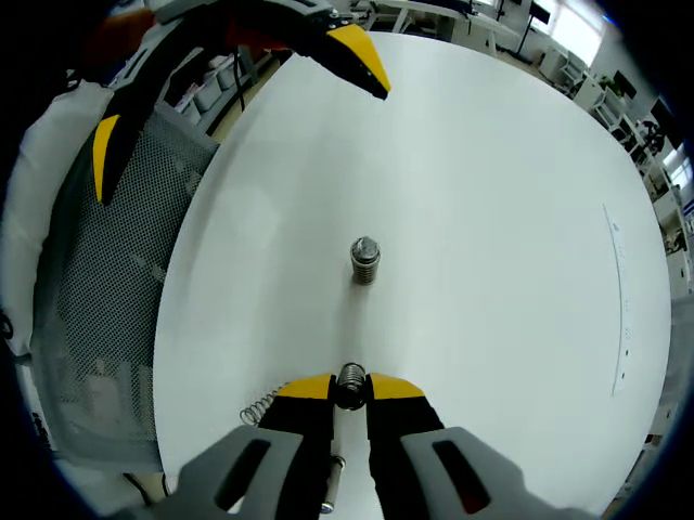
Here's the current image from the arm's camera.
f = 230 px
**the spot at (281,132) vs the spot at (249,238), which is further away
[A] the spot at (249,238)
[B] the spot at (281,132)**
B

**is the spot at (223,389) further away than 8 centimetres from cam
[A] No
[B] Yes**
B

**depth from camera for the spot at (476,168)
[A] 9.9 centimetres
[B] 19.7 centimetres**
B

